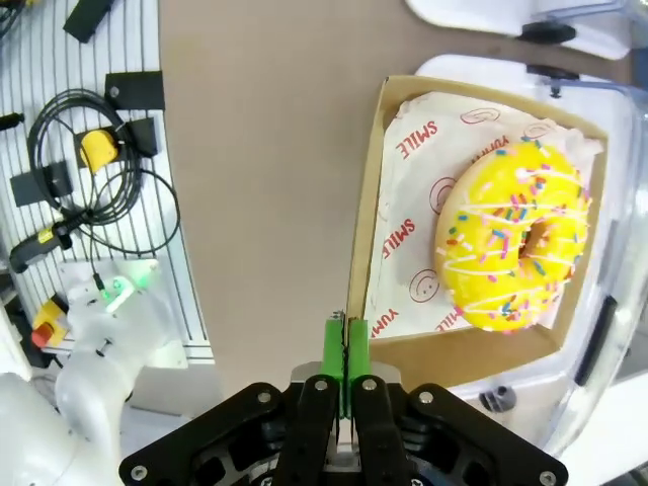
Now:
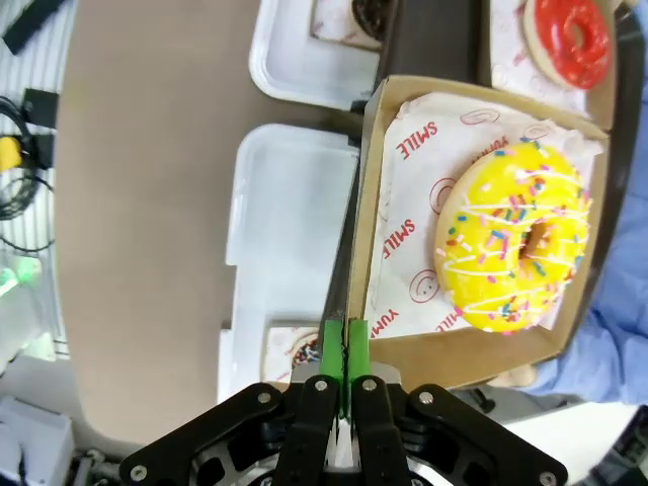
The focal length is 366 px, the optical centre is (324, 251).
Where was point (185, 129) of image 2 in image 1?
[337, 71]
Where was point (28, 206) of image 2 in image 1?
[135, 202]
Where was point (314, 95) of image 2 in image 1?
[480, 17]
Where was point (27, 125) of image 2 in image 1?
[117, 112]
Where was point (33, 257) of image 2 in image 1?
[149, 258]
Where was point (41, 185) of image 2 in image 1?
[146, 177]
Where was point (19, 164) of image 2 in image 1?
[116, 158]
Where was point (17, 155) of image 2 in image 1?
[112, 148]
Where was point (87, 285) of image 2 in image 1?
[233, 276]
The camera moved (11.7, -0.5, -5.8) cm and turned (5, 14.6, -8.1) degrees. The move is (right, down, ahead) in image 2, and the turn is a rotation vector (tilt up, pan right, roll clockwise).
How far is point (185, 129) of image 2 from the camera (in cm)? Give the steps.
Match in image 1: (337, 71)
Lens distortion: too large to triangulate
Depth by eye ≈ 40.5 cm
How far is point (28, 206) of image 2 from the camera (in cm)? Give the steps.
Match in image 1: (135, 202)
Lens distortion: too large to triangulate
Depth by eye ≈ 50.6 cm
